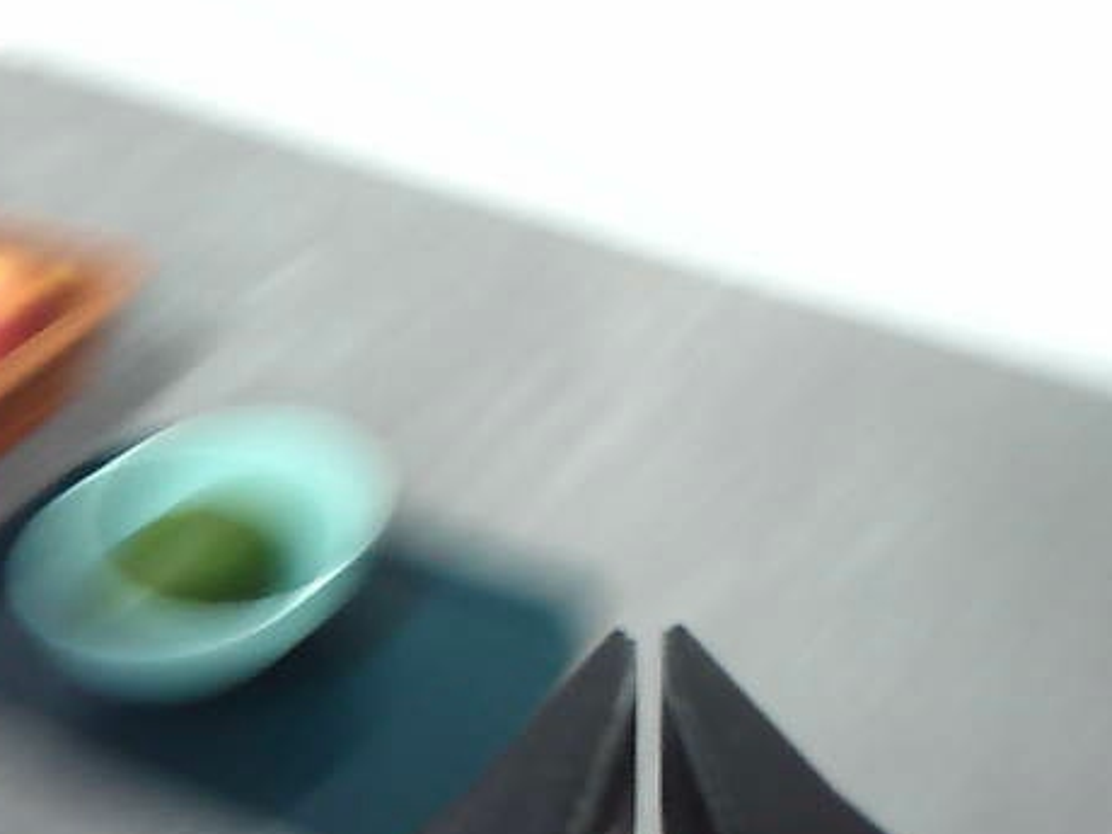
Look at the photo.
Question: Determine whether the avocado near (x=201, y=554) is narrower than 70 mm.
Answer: yep

